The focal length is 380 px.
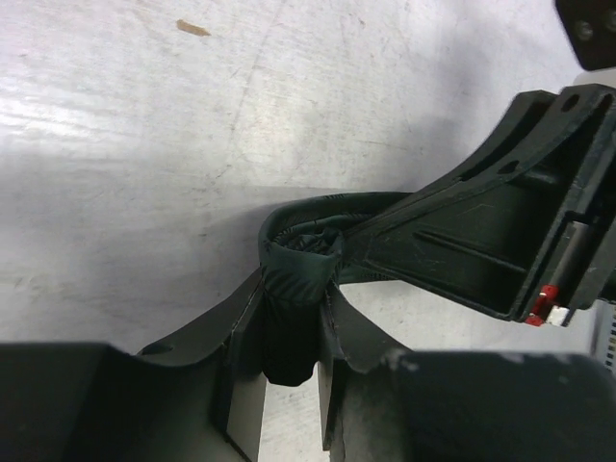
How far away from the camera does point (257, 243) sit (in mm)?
168

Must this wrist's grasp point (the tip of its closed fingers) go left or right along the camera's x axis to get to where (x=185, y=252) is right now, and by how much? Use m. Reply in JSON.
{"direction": "left", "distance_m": 0.042}

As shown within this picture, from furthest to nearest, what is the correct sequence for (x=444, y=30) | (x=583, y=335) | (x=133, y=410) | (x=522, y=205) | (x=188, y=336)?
1. (x=583, y=335)
2. (x=444, y=30)
3. (x=522, y=205)
4. (x=188, y=336)
5. (x=133, y=410)

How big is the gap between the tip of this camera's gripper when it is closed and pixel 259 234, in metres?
0.023

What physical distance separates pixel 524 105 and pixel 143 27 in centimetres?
16.9

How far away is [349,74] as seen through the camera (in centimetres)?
18.8

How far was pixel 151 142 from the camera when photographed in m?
0.136

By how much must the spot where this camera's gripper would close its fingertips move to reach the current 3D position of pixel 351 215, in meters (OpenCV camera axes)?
(0.027, -0.027, 0.037)

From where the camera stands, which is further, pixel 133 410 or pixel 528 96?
pixel 528 96

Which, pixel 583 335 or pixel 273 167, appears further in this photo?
pixel 583 335

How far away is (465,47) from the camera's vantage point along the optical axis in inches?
9.64

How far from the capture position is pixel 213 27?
0.471ft

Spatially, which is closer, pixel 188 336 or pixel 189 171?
pixel 188 336

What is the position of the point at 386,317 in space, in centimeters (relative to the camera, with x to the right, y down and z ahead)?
(4.9, 5.0, 23.1)

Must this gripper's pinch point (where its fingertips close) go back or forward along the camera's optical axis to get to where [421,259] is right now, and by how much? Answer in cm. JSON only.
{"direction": "forward", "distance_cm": 2.4}

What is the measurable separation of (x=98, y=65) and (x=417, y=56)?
0.170 metres

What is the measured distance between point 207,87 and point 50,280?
0.088 metres

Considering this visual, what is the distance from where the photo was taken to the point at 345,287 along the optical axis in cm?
20.5

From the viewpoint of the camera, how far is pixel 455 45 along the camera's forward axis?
239mm

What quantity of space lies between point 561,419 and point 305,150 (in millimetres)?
159

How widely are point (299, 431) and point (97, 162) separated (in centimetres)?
16.1

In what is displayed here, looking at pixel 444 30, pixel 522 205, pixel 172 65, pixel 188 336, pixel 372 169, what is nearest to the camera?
pixel 188 336

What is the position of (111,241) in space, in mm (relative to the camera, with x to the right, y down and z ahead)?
(-68, 2, 131)

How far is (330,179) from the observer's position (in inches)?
7.45

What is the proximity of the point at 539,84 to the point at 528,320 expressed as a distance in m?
0.247

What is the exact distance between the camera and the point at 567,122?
144mm

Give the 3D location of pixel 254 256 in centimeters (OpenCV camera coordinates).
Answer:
(-2.3, 0.9, 16.8)
